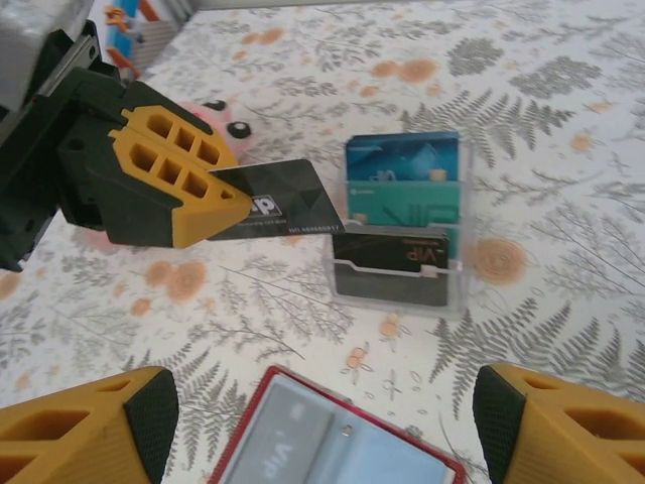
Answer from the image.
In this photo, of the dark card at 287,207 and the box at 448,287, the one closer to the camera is the dark card.
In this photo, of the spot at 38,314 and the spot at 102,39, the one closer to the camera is the spot at 38,314.
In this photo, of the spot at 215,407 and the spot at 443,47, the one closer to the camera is the spot at 215,407.
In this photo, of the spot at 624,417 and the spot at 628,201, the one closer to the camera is the spot at 624,417.
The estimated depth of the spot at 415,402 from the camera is 0.274 m.
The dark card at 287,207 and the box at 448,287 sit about 0.152 m from each other.
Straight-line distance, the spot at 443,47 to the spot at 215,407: 0.441 m.
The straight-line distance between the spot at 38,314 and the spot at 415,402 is 0.434 m.
